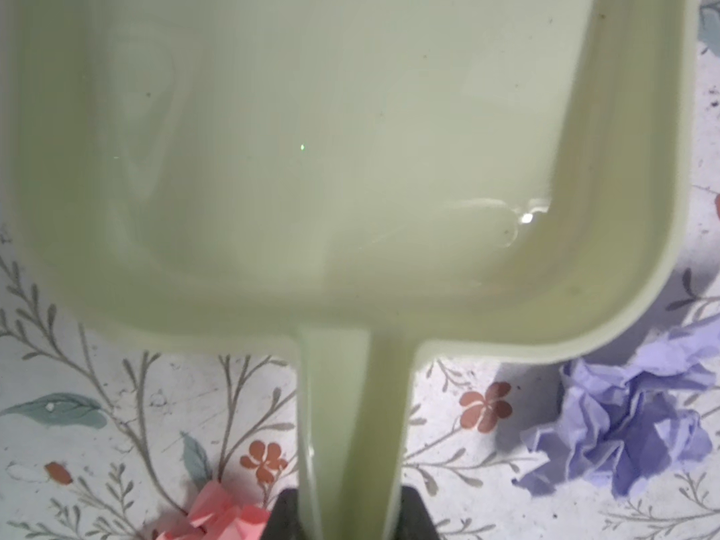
- Estimate the extra distance from the camera to point (x=682, y=491) compared with point (x=327, y=8). Report lengths in centimetres.
- 6.8cm
- Estimate the extra distance from the camera to point (x=239, y=403) compared with point (x=300, y=92). Report lengths in centimetres.
- 4.1cm
- Where along the depth axis is point (x=70, y=424), counting from the camera in centimetres?
- 14.0cm
